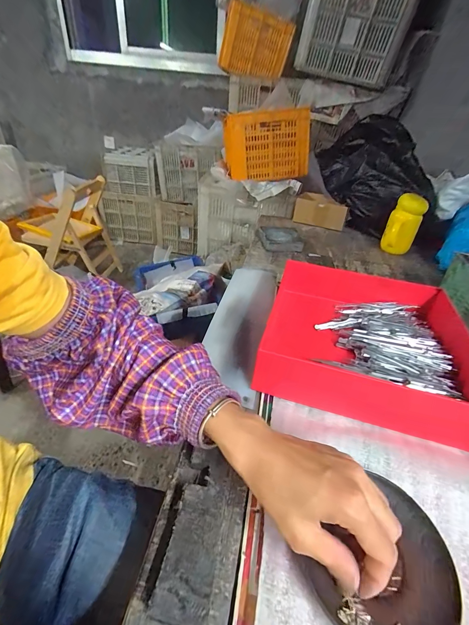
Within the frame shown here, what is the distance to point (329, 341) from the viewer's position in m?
0.457

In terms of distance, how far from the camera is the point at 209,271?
3.764ft

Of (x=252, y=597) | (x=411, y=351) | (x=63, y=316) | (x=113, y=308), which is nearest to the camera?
(x=252, y=597)

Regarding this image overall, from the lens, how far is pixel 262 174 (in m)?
1.307

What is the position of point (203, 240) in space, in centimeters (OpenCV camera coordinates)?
(-15.4, -36.2, 147.1)

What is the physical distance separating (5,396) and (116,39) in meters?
2.151

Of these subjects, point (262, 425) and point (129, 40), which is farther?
point (129, 40)

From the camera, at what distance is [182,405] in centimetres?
25.9

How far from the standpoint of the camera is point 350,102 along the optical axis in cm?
165.5

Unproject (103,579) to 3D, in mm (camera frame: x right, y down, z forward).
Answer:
(-115, 234, 256)

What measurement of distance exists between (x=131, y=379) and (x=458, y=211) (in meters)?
0.909

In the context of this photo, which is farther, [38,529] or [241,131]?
[241,131]

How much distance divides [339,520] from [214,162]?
5.928ft

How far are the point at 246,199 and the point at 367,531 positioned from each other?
1.285 meters

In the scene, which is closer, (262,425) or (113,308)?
(262,425)

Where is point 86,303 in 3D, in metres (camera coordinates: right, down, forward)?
(-0.142, -0.009, 0.280)

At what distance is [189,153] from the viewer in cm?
174.4

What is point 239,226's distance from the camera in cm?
134.8

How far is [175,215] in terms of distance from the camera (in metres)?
1.925

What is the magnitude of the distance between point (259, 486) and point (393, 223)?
28.82 inches

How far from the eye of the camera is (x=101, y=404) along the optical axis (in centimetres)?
32.8

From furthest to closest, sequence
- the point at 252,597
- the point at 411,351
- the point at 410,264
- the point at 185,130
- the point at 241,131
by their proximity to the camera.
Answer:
the point at 185,130 > the point at 241,131 > the point at 410,264 > the point at 411,351 > the point at 252,597

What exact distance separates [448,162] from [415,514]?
1444 millimetres
